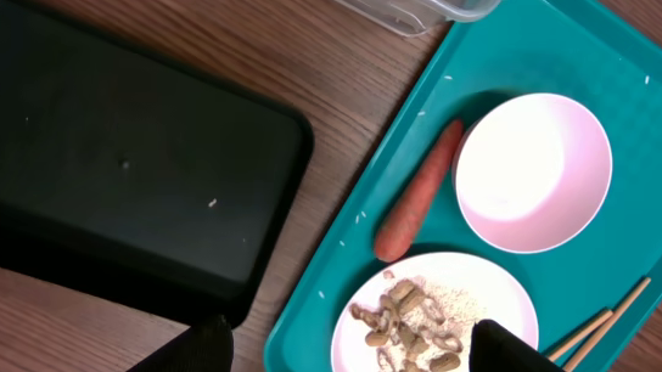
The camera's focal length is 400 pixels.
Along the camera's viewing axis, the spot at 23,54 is 30.3 centimetres out.
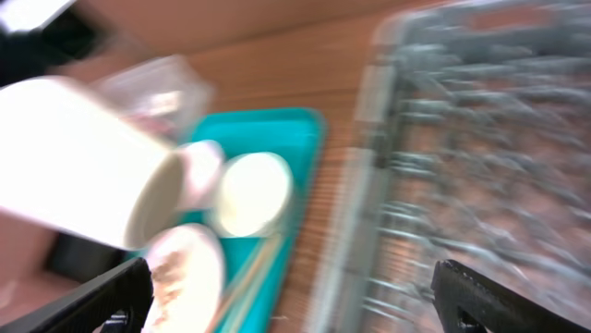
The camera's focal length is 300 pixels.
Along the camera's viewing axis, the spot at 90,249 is 63.1 centimetres out.
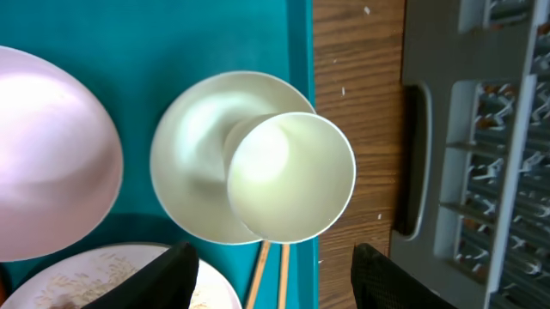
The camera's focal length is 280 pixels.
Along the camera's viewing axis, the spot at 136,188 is 21.6 centimetres out.
